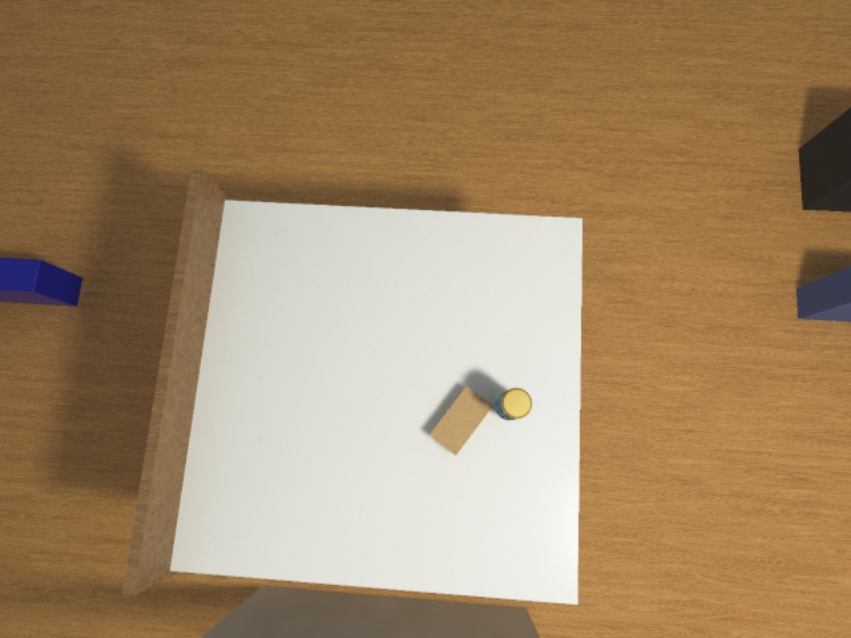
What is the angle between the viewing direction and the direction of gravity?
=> 12 degrees
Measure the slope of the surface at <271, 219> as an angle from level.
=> 0 degrees
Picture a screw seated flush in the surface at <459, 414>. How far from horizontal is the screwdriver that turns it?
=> 90 degrees
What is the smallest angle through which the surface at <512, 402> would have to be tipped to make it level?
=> 1 degree
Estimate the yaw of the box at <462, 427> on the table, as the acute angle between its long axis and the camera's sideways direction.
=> 52 degrees
